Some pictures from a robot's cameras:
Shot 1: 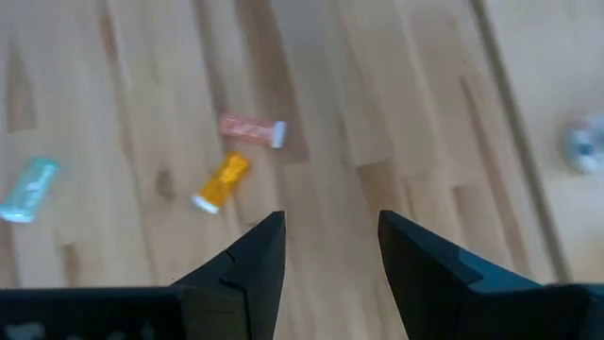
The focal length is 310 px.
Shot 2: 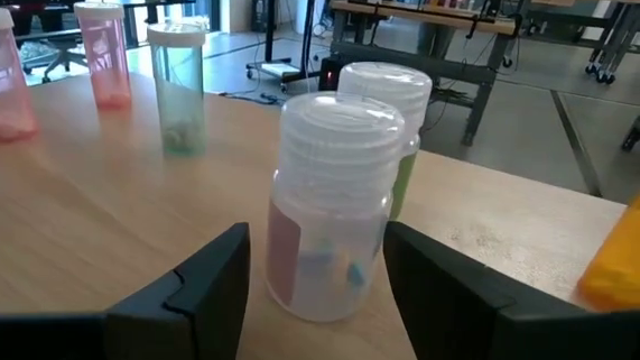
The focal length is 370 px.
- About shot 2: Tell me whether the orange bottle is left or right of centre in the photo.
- right
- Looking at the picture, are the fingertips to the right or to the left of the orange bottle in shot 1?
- right
